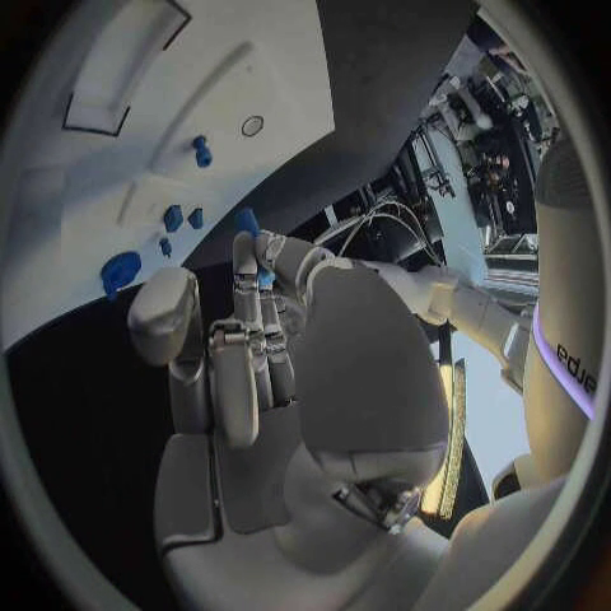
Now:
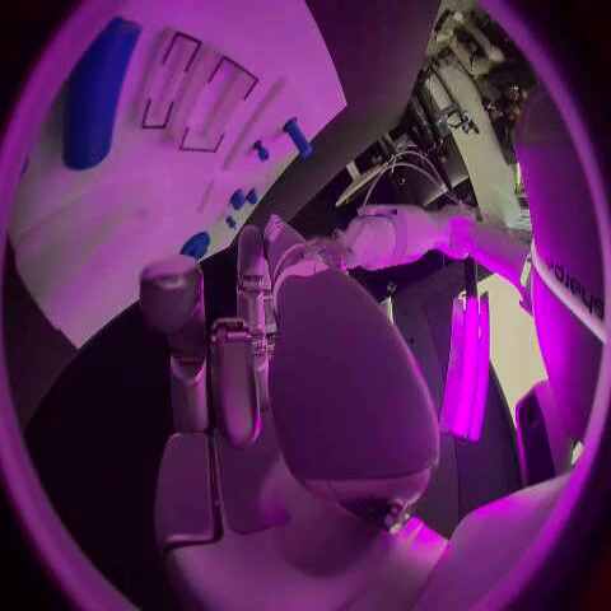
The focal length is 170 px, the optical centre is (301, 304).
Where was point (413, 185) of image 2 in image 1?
[391, 238]
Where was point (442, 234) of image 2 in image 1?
[422, 297]
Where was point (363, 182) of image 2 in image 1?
[340, 230]
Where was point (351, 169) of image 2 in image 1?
[330, 214]
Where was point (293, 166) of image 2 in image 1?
[259, 191]
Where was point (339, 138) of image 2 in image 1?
[321, 170]
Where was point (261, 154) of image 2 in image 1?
[199, 156]
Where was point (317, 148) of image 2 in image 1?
[293, 176]
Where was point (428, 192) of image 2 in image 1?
[406, 247]
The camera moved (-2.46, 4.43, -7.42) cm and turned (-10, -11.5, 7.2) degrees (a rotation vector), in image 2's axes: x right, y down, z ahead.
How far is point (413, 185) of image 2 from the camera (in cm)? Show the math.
Same point in image 1: (391, 238)
Lens distortion: too large to triangulate
Depth by eye ≈ 121.1 cm
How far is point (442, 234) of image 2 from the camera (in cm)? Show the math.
Same point in image 1: (422, 297)
Lens distortion: too large to triangulate
Depth by eye ≈ 34.2 cm
